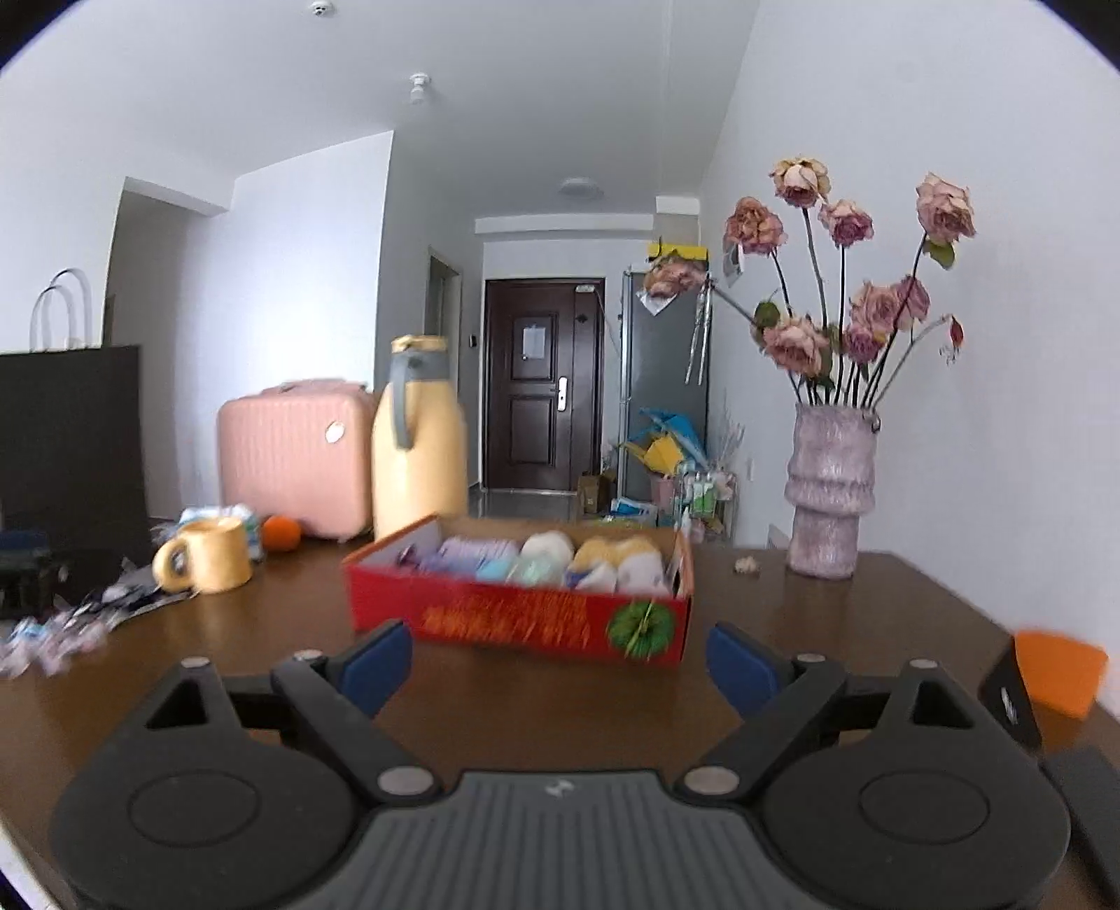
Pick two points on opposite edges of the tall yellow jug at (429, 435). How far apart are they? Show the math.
Actual size ~ 13.1 cm
Edges: (372, 437), (465, 435)
Apparent size = sqrt((465 - 372)**2 + (437 - 435)**2) = 93 px
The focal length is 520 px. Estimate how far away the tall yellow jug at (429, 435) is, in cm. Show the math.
Depth = focal length * actual size / apparent size = 520 * 13.1 / 93 = 73.2 cm
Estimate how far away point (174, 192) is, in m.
2.19
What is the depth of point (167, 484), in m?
3.17
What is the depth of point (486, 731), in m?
0.34
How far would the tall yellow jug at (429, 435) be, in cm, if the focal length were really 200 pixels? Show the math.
Depth = focal length * actual size / apparent size = 200 * 13.1 / 93 = 28.2 cm
